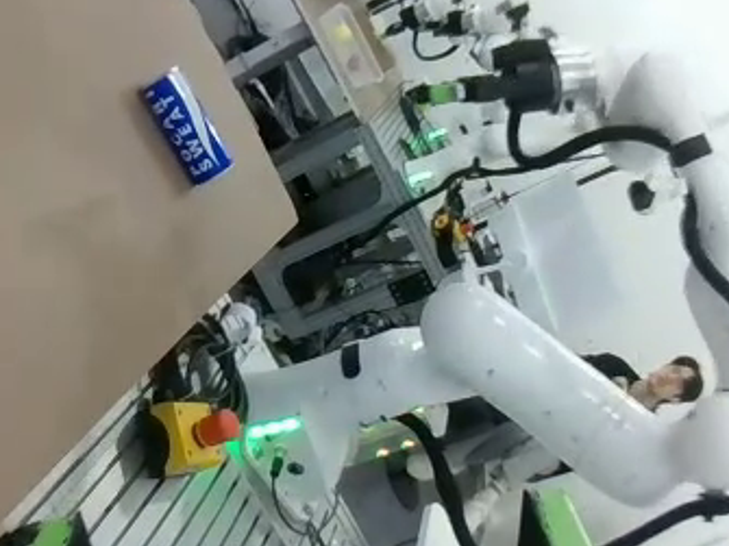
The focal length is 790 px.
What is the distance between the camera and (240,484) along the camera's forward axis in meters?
0.989

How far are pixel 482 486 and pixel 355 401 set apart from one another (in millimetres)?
3284

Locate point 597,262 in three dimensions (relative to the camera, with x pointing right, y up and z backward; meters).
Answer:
(0.838, 0.043, -2.755)

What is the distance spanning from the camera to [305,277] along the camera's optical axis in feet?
10.250

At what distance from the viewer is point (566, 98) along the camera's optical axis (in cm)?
95.6

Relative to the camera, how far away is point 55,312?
0.588 meters

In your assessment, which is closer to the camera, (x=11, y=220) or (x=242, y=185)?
(x=11, y=220)

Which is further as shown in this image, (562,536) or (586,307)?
(586,307)

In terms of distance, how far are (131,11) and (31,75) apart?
0.277 metres

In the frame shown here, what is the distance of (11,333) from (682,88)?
0.759 metres

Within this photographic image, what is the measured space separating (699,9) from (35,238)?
4.275 meters

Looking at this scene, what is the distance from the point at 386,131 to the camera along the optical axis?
2.680 meters

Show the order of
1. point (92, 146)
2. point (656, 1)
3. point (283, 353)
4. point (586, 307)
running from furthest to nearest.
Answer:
1. point (656, 1)
2. point (283, 353)
3. point (586, 307)
4. point (92, 146)

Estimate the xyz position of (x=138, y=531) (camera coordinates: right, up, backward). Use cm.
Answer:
(-23.7, -27.6, -78.3)

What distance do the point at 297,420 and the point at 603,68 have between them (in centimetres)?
60.4

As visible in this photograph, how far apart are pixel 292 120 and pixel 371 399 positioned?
10.546 feet

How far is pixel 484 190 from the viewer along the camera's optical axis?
10.688 feet

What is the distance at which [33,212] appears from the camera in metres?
0.608

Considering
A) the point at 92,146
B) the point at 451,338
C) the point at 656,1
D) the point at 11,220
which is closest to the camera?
the point at 11,220

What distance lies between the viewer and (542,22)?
13.727 ft

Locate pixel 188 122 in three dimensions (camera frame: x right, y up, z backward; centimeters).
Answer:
(-19.6, 17.1, -86.5)

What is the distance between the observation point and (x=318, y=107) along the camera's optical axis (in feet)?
13.955

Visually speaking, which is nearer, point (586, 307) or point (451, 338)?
point (451, 338)
